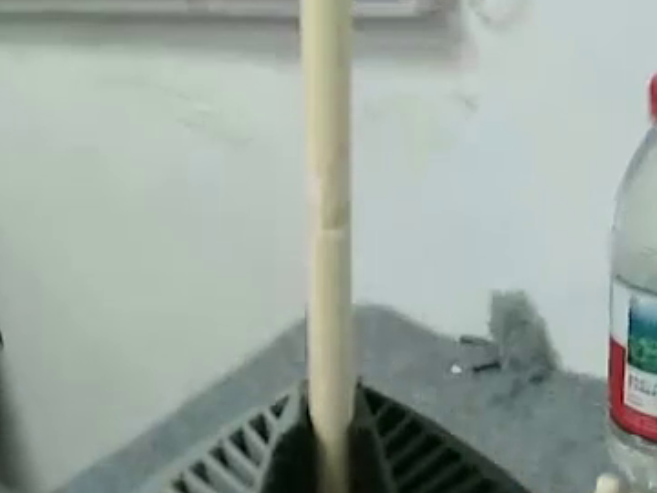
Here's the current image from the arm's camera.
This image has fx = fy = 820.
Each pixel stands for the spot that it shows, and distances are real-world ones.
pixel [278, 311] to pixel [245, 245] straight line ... 6.4 centimeters
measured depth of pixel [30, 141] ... 87.2 centimeters
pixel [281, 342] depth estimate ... 62.4 centimeters
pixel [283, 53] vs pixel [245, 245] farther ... Pixel [245, 245]
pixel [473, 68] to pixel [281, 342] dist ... 24.9 centimeters
